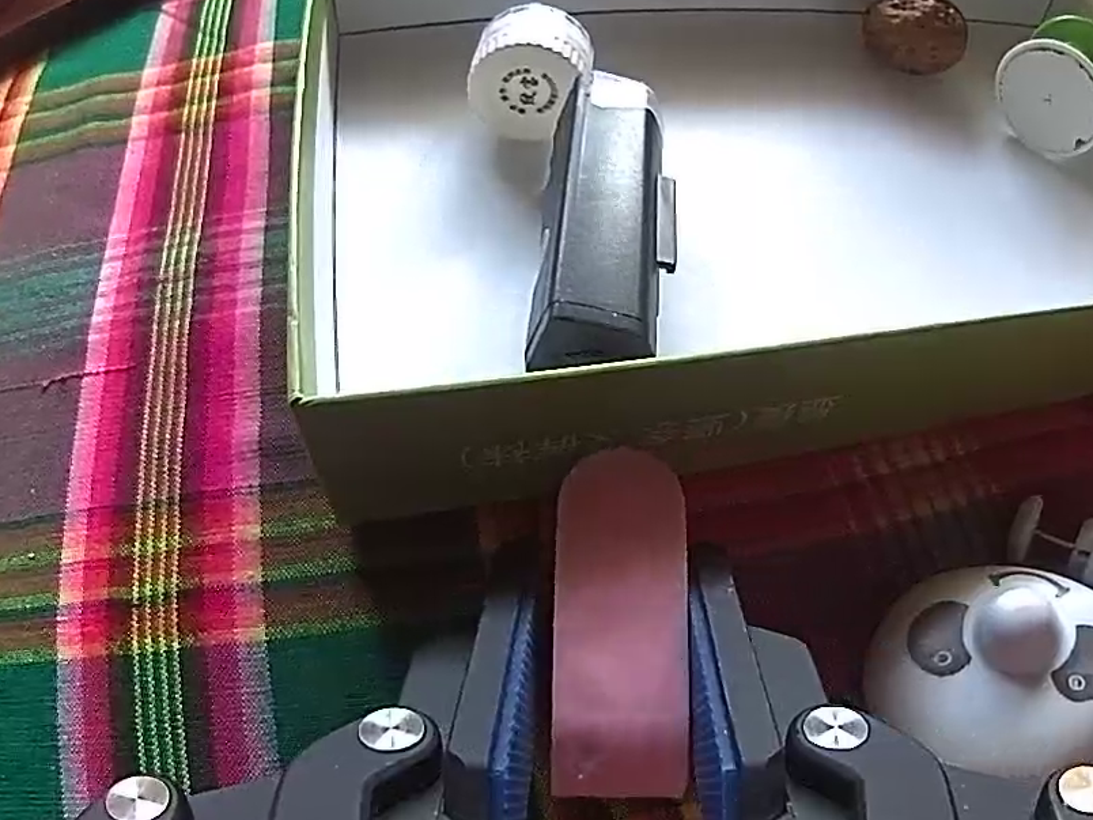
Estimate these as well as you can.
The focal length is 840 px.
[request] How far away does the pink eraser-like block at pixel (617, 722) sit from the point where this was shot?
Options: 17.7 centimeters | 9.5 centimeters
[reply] 9.5 centimeters
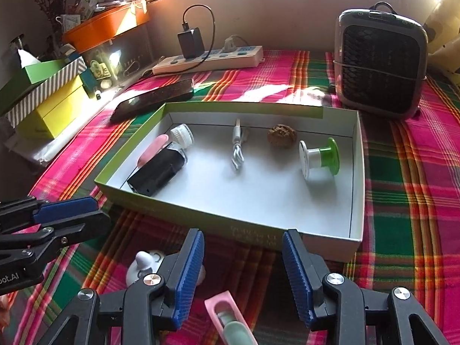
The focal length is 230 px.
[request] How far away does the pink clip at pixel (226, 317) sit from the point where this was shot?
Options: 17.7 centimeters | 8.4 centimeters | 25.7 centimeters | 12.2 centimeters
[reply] 12.2 centimeters
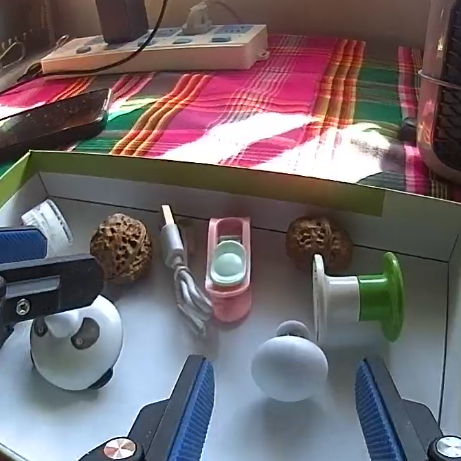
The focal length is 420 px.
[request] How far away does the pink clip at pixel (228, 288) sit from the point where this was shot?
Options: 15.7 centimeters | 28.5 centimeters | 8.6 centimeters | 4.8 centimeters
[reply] 15.7 centimeters
